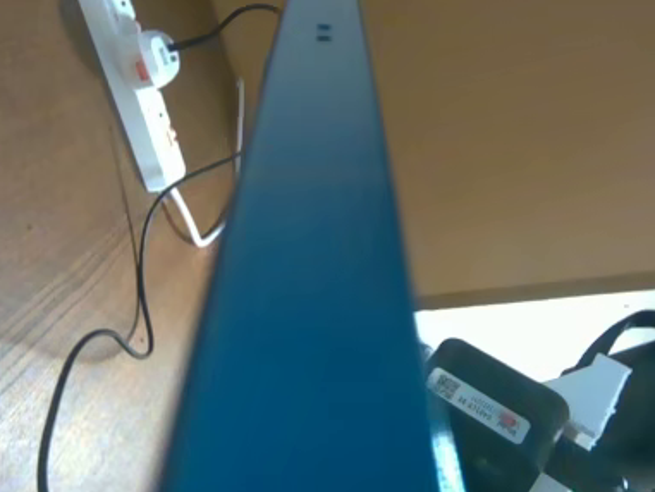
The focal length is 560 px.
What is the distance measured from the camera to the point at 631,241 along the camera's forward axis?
964 millimetres

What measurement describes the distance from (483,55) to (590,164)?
254 millimetres

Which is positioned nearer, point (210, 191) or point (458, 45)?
point (210, 191)

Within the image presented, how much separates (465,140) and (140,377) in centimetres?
63.9

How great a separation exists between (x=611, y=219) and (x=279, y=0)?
0.659 m

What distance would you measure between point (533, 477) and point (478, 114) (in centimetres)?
81.3

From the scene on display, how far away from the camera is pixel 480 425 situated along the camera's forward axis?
0.515 ft

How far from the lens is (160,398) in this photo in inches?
20.62

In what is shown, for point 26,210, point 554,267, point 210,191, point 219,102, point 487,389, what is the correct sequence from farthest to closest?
point 554,267 → point 219,102 → point 210,191 → point 26,210 → point 487,389

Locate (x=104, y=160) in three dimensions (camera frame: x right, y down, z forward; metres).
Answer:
(-0.197, -0.075, 0.492)

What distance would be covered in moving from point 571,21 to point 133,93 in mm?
646

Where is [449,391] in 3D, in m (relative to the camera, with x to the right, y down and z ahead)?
(0.036, 0.043, 0.164)

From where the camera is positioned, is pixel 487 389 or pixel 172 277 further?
pixel 172 277

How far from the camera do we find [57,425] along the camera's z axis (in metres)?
0.385

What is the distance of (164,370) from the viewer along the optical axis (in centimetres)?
53.9

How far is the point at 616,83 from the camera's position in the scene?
84.4 centimetres

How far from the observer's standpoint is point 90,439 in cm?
41.7

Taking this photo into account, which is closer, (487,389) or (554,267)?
(487,389)

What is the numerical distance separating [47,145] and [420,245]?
70.3 centimetres

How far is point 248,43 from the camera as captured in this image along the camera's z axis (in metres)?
0.885

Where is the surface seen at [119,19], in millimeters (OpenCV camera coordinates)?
(-189, -206, 503)

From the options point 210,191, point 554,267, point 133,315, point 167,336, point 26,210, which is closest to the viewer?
point 26,210

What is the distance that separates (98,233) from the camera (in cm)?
46.9
